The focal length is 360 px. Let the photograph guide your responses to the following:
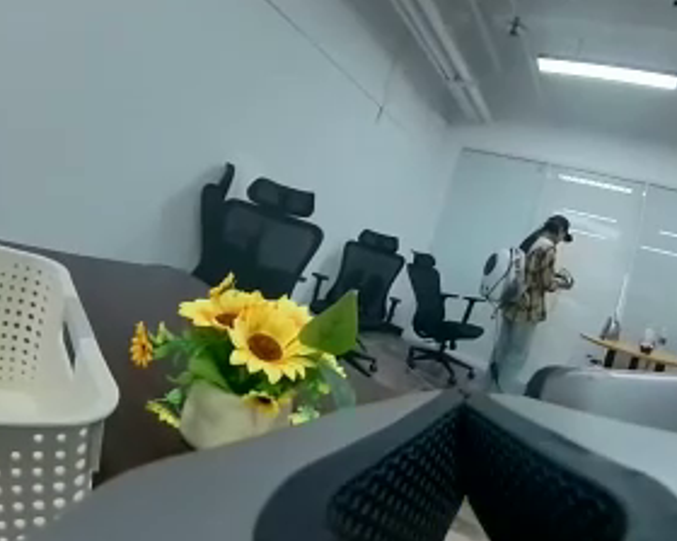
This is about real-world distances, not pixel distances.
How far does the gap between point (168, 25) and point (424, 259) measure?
2.79 meters

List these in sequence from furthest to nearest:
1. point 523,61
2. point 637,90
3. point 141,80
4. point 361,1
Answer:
point 523,61 → point 637,90 → point 361,1 → point 141,80

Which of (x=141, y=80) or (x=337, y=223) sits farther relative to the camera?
(x=337, y=223)

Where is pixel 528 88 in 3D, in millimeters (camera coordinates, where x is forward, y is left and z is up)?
(3374, -2043, 2067)

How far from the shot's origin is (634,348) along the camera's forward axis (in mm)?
2144

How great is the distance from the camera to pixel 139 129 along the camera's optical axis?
1.74 metres

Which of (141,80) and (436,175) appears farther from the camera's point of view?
(436,175)

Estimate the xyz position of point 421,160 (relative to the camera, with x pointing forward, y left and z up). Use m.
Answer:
(3.694, -0.843, 1.164)

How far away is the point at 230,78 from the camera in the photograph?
1.97 meters

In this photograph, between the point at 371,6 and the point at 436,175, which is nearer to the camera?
the point at 371,6

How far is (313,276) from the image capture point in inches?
114.55

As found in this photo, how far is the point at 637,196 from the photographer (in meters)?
2.69

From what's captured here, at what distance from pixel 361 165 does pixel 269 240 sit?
149.8 centimetres

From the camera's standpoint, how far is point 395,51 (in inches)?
112.79

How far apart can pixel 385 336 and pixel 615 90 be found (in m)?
3.63

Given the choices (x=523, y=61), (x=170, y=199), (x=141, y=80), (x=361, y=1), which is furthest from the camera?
(x=523, y=61)

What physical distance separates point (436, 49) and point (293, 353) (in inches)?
117.88

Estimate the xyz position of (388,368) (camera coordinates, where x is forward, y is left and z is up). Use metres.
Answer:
(2.962, -0.370, -0.792)

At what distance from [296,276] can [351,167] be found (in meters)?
1.47

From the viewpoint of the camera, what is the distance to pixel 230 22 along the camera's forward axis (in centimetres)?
181.8

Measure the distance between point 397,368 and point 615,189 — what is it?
8.916 ft

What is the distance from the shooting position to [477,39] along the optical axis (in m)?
3.21

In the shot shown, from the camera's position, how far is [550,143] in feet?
10.58
